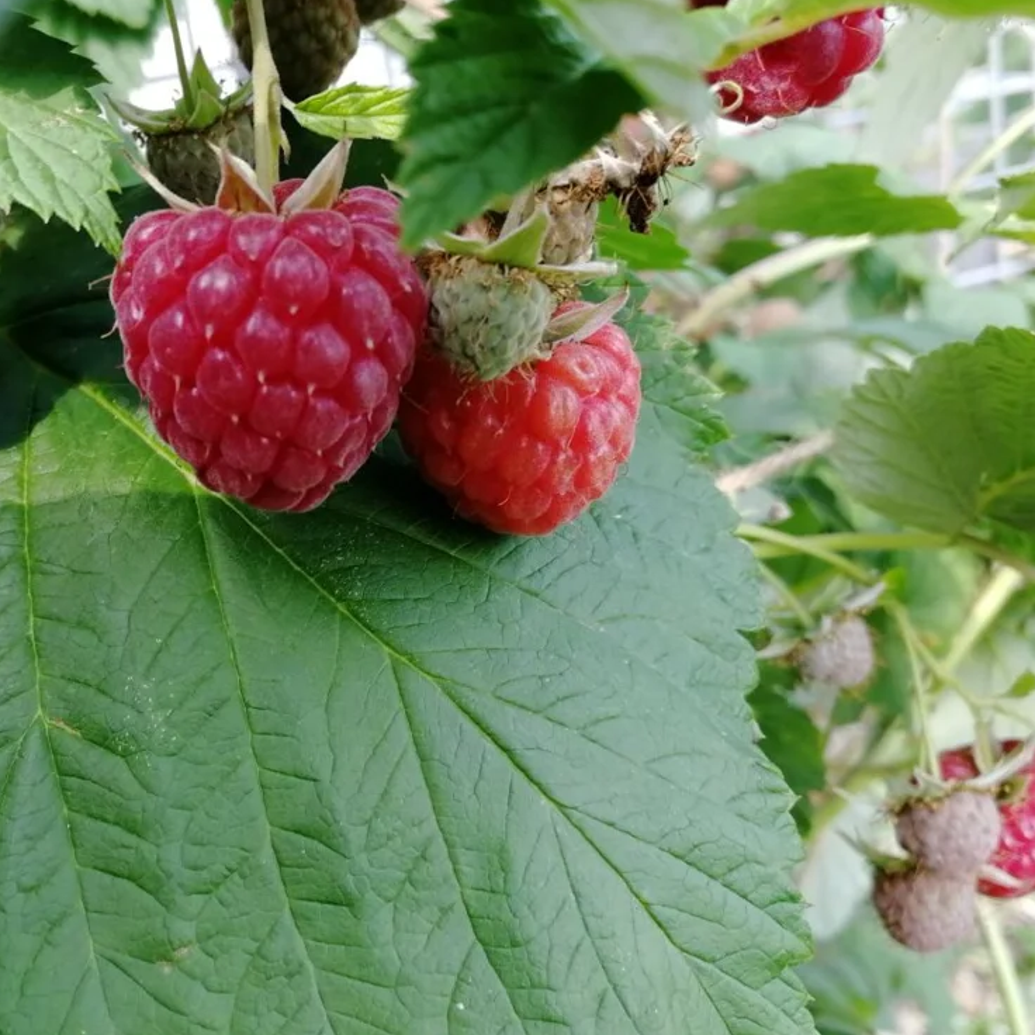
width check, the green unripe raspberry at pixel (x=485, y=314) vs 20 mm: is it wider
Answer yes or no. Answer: no
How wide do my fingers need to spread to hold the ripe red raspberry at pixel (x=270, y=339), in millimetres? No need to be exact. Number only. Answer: 21
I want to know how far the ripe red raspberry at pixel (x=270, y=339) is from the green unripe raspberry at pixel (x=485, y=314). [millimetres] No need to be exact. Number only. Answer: 15
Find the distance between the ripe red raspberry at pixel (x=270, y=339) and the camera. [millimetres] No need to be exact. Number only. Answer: 132
